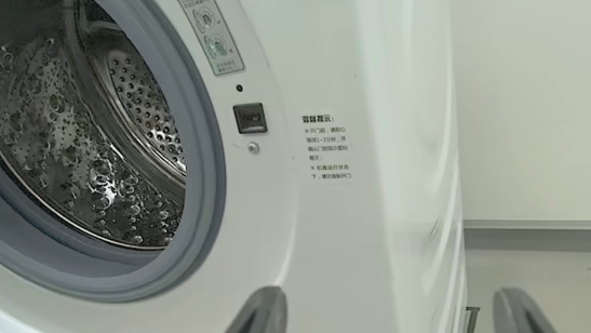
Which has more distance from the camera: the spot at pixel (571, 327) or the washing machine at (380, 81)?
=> The spot at pixel (571, 327) is the farther one.
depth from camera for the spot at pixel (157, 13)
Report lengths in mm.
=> 430 millimetres or so.
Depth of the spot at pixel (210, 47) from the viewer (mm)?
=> It's roughly 419 millimetres from the lens.
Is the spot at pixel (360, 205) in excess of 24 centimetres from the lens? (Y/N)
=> Y
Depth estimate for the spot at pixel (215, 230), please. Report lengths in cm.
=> 47.5 centimetres.
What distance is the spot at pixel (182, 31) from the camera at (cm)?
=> 42.4 centimetres, roughly.
